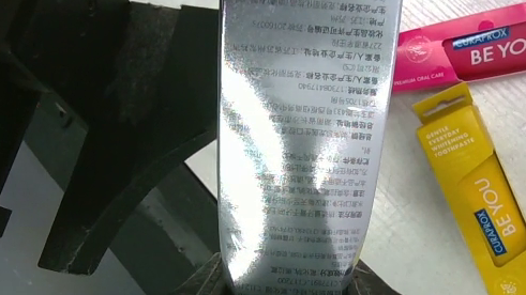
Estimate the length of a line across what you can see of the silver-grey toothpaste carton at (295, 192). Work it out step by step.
Physical size ≈ 3.9 cm
Edges: (218, 188), (372, 196)
Size in the image = sqrt((372 - 218)^2 + (196 - 188)^2) = 154 px
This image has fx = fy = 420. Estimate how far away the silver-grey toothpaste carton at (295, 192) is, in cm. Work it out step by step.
Distance from the camera = focal length * physical size / size in the image = 420 * 3.9 / 154 = 10.6 cm
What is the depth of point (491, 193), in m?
0.273
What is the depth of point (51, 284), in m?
0.490
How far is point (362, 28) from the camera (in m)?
0.099
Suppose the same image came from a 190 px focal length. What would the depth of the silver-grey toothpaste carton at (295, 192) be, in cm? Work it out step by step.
Distance from the camera = focal length * physical size / size in the image = 190 * 3.9 / 154 = 4.8 cm
